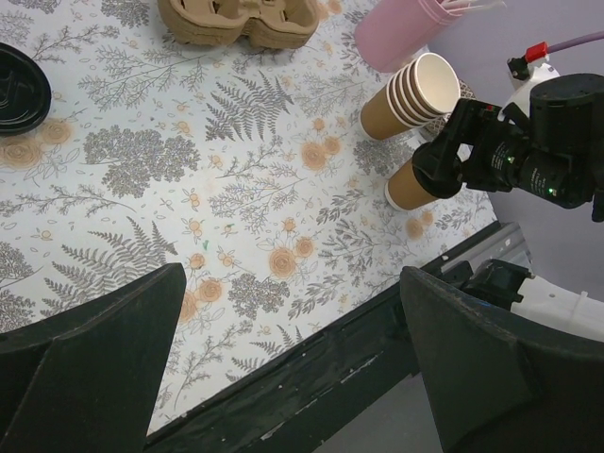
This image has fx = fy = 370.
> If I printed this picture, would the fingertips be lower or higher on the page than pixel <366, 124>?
lower
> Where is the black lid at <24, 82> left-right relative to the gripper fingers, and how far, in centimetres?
28.3 cm to the left
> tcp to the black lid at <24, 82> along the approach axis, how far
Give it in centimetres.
27.8 cm
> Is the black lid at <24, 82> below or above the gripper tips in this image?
above
